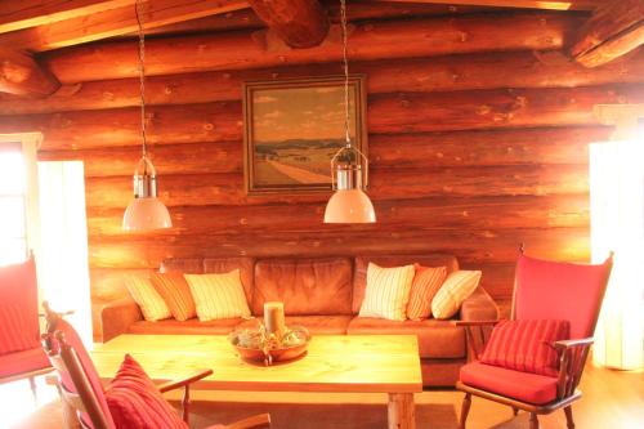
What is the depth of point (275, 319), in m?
3.441
